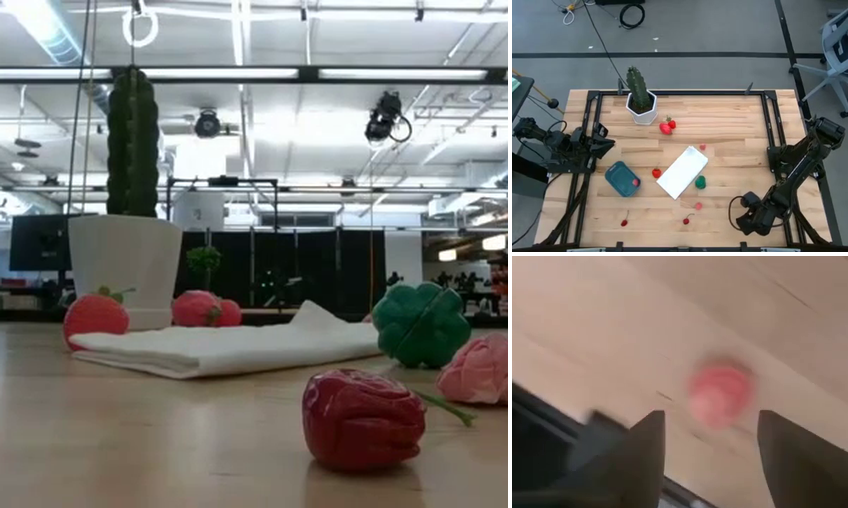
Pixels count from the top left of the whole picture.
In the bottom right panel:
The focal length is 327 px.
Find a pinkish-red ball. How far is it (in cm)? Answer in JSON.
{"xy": [721, 394], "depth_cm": 15.0}
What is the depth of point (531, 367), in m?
0.185
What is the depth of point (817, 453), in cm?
7.4
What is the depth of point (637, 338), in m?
0.161
